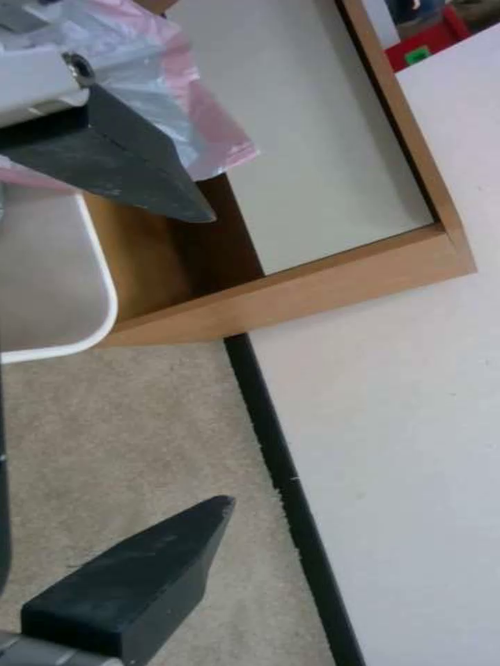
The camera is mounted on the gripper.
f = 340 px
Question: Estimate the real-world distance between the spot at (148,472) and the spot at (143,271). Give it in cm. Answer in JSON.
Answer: {"estimate_cm": 36.0}

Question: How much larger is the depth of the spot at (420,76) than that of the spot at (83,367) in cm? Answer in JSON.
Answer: {"estimate_cm": 9.1}

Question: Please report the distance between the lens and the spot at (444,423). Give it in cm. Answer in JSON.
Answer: {"estimate_cm": 69.1}

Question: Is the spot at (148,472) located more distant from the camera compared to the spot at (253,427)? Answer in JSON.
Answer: {"estimate": false}

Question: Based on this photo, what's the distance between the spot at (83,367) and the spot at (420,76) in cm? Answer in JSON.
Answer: {"estimate_cm": 73.3}

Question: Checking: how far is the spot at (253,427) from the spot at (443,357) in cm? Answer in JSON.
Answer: {"estimate_cm": 38.2}

